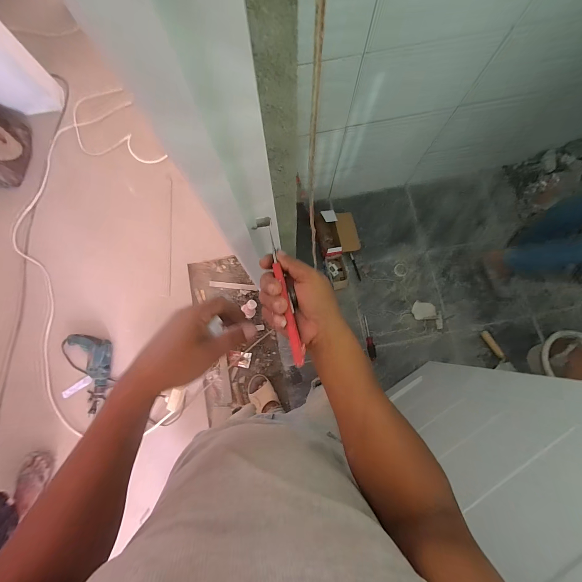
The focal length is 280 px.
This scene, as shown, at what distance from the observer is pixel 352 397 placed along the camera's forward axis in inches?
12.64

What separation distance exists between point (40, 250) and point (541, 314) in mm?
2444

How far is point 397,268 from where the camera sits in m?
1.344

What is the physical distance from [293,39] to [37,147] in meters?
1.888

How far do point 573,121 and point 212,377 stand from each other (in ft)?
6.126

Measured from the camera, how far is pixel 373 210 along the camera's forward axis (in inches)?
52.03

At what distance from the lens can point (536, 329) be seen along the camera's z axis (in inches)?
54.01

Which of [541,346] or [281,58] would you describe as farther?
[541,346]

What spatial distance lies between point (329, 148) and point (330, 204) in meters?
0.352

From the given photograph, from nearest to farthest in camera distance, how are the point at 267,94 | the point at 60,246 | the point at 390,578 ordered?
the point at 390,578 < the point at 267,94 < the point at 60,246

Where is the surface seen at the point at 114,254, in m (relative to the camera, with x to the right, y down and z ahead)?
(-0.862, -0.177, 1.361)

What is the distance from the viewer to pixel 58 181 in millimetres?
1425

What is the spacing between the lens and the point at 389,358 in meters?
1.266

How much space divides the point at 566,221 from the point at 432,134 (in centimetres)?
67.7

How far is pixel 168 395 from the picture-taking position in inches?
45.69

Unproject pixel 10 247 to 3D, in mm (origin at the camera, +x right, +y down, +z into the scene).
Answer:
(-1335, -209, 1330)

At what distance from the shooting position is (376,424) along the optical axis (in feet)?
1.033

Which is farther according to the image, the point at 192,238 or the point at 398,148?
the point at 192,238

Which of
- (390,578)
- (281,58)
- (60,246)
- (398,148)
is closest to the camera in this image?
(390,578)

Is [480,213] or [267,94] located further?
[480,213]

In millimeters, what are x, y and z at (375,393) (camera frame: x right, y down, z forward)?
(99, 120, 327)

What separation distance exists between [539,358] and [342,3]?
1454 mm

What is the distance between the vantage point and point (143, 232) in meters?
1.368
